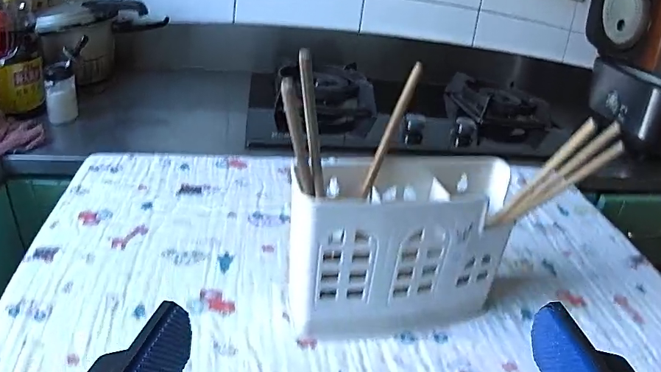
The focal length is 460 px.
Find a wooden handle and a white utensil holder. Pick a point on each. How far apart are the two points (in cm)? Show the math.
Wooden handle: at (305, 183), depth ≈ 31.0 cm
White utensil holder: at (408, 256), depth ≈ 35.9 cm
Difference across the image ≈ 9.5 cm
Depth difference = 35.9 − 31.0 = 4.9 cm
Total distance = √(difference across the image² + depth difference²) = √(9.5² + 4.9²) = 10.7 cm
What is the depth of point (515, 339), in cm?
40.8
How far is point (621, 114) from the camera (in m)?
1.013
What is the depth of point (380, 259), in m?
0.354
